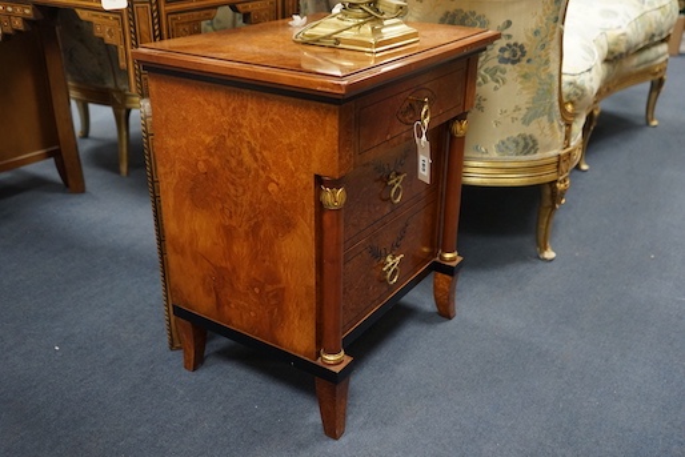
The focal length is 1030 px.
the white label tag at <423, 153> size along longest axis (meters) = 0.10
longest side of the gilt armchair foot at <548, 215> (meters) = 0.18
the gilt armchair foot at <548, 215> depth from viewpoint (meters) = 2.25
nearer to lens (the white label tag at <423, 153> / the upholstered armchair at <96, 77>) = white label tag
